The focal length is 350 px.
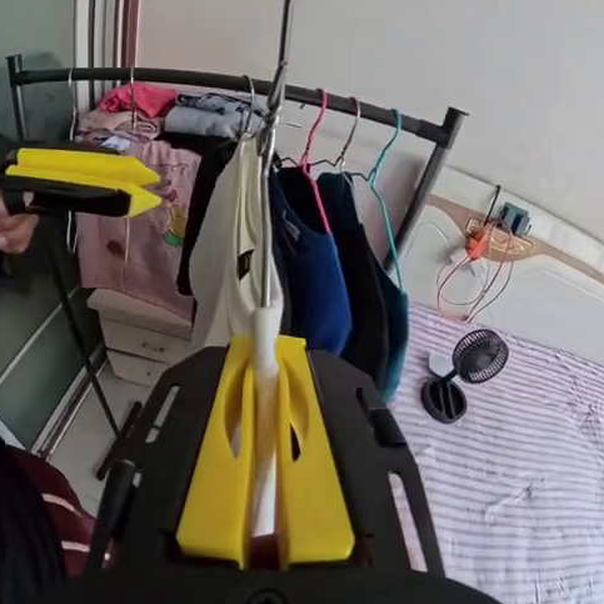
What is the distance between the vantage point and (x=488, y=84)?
0.95m

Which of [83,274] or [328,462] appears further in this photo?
[83,274]

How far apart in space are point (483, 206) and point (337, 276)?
975mm

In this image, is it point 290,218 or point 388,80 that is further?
point 388,80

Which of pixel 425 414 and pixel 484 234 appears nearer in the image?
pixel 425 414

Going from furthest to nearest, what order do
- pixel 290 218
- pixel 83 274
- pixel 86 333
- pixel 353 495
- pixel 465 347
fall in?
pixel 86 333 → pixel 83 274 → pixel 465 347 → pixel 290 218 → pixel 353 495

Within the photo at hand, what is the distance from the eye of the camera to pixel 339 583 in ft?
0.14

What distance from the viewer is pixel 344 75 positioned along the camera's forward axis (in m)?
1.02

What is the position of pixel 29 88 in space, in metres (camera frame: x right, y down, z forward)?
(-0.752, -0.637, 0.704)

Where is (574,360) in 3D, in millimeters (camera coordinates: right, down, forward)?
(1303, 245, 1374)

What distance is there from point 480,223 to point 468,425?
69.8 centimetres

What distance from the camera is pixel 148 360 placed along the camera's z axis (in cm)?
136.2

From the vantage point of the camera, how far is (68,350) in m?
1.29

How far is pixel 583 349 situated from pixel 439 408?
0.99 m

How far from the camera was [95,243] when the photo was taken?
106.8cm

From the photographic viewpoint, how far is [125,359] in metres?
1.38

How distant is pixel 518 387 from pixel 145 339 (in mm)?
1472

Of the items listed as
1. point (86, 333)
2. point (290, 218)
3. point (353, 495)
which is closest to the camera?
point (353, 495)

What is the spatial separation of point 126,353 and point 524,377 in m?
1.65

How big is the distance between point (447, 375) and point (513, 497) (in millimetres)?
452

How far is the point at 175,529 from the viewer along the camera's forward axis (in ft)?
0.18

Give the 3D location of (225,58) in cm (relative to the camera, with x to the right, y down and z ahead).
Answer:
(-23.9, -83.6, 102.1)

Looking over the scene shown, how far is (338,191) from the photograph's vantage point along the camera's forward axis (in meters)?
0.60
